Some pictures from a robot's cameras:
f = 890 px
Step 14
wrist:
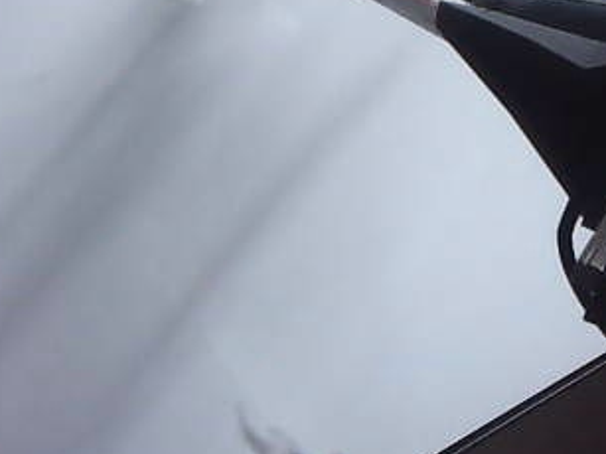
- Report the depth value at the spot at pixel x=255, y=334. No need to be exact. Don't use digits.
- Forty-seven centimetres
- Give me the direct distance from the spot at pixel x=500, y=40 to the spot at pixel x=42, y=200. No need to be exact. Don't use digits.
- Nineteen centimetres
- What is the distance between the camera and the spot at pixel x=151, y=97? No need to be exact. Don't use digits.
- Thirty-six centimetres
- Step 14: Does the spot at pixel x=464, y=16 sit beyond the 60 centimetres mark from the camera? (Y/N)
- N
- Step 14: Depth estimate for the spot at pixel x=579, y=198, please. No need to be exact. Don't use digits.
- Twenty-seven centimetres
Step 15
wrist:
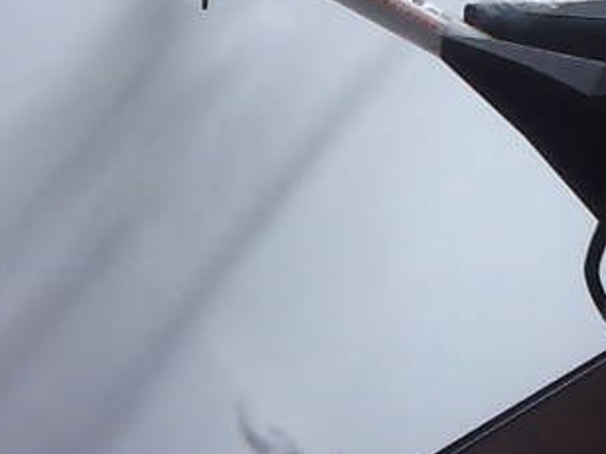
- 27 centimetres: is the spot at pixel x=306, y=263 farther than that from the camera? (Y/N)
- Y
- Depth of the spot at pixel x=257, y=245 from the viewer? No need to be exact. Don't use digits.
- Forty-four centimetres
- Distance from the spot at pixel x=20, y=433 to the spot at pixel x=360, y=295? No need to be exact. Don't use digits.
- Eighteen centimetres
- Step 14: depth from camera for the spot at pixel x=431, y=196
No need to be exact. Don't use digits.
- Forty-eight centimetres
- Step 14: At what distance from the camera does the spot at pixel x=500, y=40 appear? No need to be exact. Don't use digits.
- Twenty-seven centimetres
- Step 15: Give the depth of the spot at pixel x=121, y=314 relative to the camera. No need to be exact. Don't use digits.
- Forty-two centimetres
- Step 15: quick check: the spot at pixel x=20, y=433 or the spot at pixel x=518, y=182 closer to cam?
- The spot at pixel x=20, y=433
